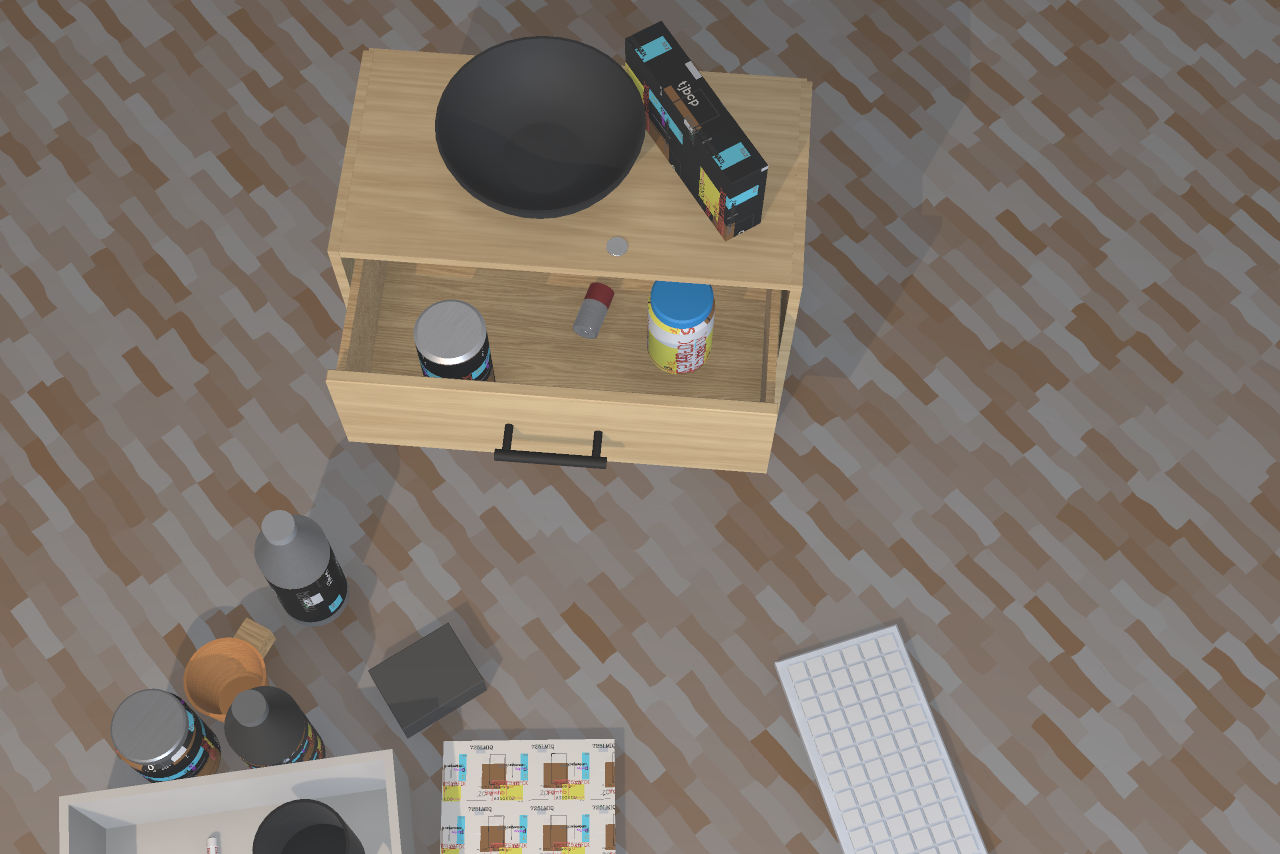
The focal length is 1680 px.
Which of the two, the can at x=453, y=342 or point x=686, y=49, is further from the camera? point x=686, y=49
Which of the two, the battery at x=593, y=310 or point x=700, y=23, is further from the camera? point x=700, y=23
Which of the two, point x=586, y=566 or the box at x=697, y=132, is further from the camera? point x=586, y=566
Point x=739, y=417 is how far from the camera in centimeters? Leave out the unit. 149
